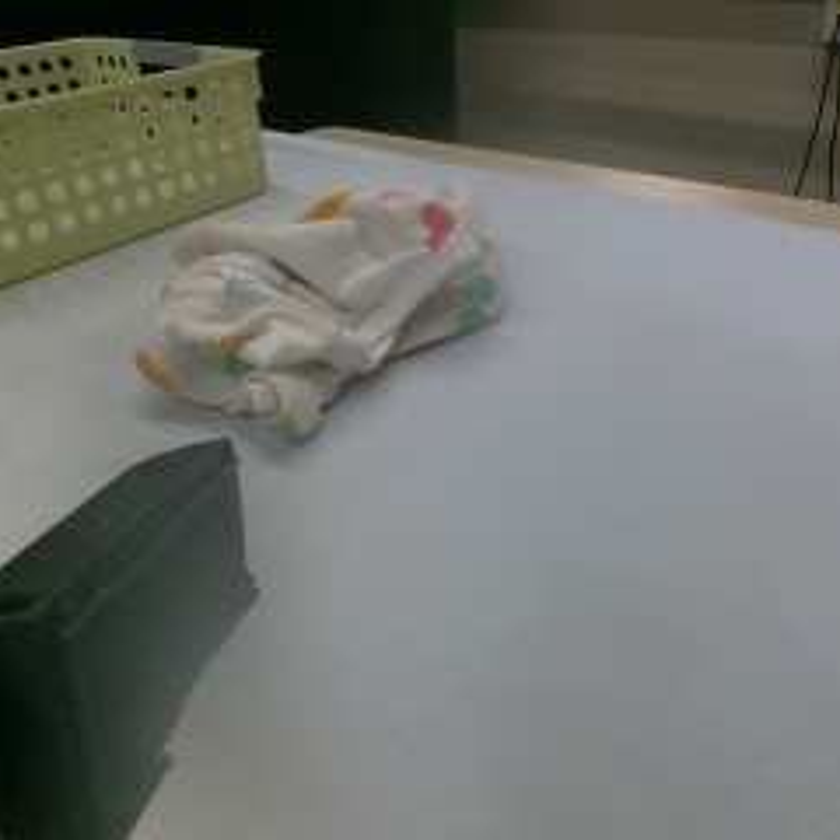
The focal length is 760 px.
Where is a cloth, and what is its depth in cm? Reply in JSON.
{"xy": [316, 306], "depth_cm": 29.0}
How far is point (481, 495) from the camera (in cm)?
23.9
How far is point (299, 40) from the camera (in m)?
1.129
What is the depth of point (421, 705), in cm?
17.9
